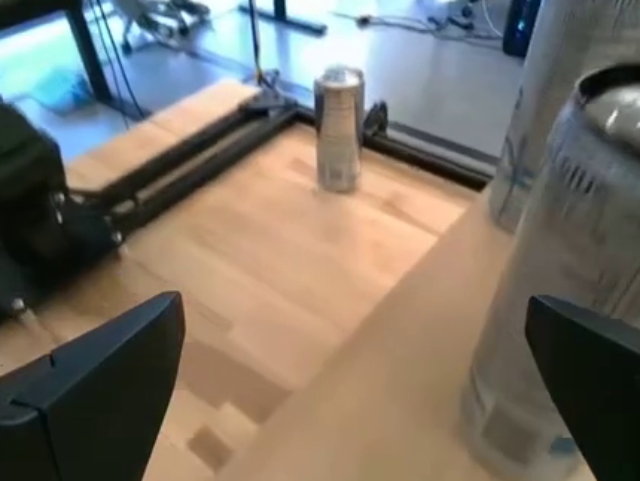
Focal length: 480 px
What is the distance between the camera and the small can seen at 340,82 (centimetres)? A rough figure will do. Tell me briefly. Roughly 50 cm.
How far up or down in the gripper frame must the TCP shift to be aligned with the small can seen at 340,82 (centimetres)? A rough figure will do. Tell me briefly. Estimate: 2 cm up.
